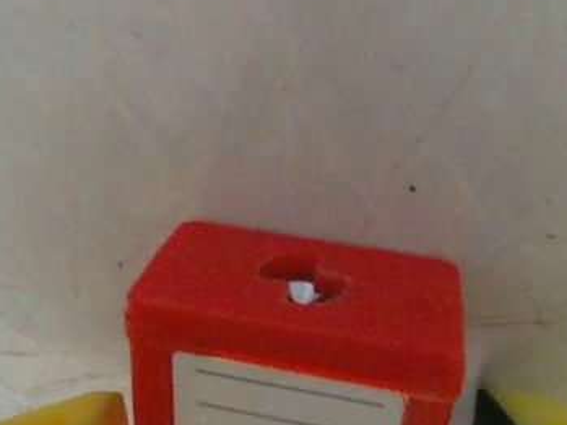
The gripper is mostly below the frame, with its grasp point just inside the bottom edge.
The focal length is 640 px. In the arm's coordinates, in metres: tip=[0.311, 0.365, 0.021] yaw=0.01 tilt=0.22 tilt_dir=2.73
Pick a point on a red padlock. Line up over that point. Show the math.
Red padlock: pixel (296, 417)
Where the gripper would land: (301, 424)
Offset right in the picture ~ 0.002 m
Offset up in the picture ~ 0.014 m
Picture right, in the arm's axes = (cos(yaw), sin(yaw)) = (cos(0.01), sin(0.01)) = (1.000, 0.010)
Picture up, in the arm's axes = (-sin(yaw), cos(yaw)) = (-0.010, 1.000)
Move = offset right * picture right + offset up * picture up = 0.002 * (1.000, 0.010) + 0.014 * (-0.010, 1.000) = (0.002, 0.014) m
New position = tip + move = (0.311, 0.365) + (0.002, 0.014) = (0.313, 0.379) m
Length of the move = sqrt(0.002**2 + 0.014**2) = 0.014 m
Lined up before moving (within 0.02 m)? 0.014 < 0.02, so yes
